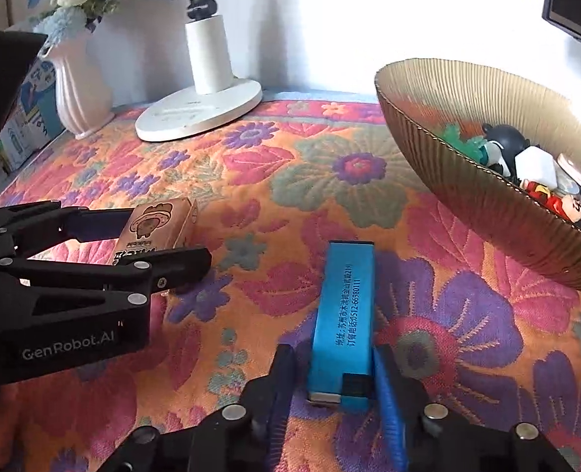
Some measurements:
(1) Next, the distance between the point at 421,425 and the point at 279,153. (in m)
Solution: 0.220 m
(2) what is distance of the point at 156,334 to the camera
(in m)
Solution: 0.137 m
(3) camera to the point at 529,215 longer than camera to the point at 279,153? (Y/N)
Solution: N
(4) Please report the distance between the lens and the point at 421,425. (in m)
Solution: 0.064 m
